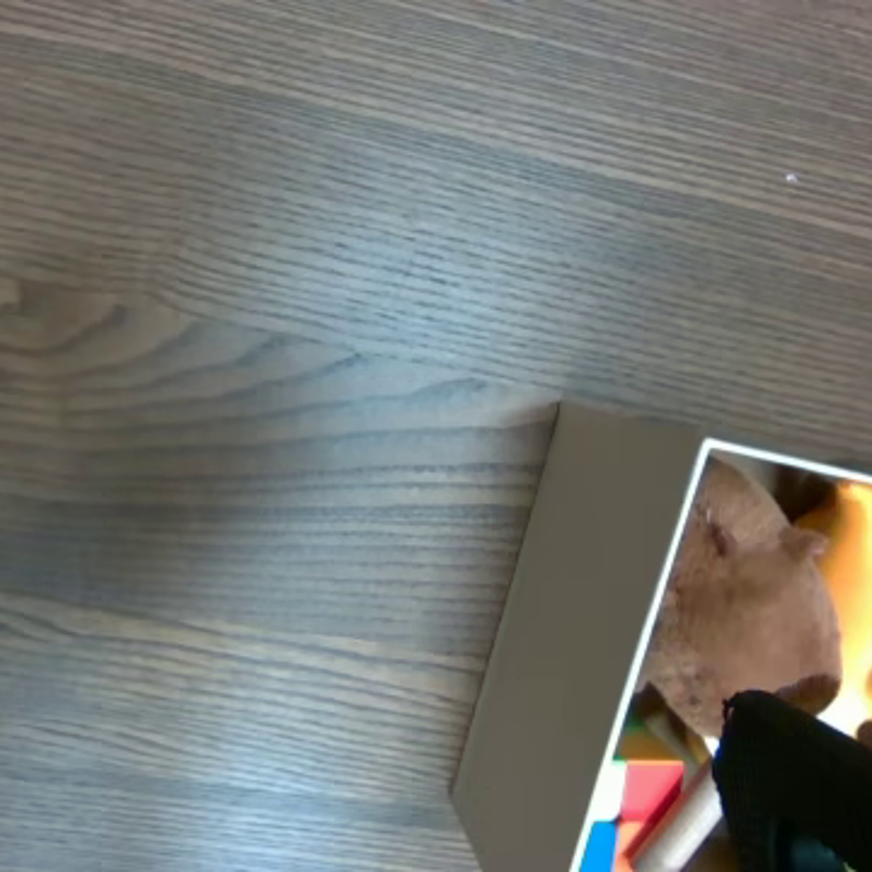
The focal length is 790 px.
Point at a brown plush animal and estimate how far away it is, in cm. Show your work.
Pixel: (747, 633)
Endpoints: (669, 586), (839, 634)
Span in pixels = √((839 − 669)² + (634 − 586)²) = 177 px
Actual span ≈ 5.2 cm
Distance = focal length × actual span ÷ span in pixels = 790 × 5.2 ÷ 177 = 23.2 cm
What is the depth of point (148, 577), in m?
0.320
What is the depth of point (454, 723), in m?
0.348
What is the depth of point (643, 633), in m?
0.238
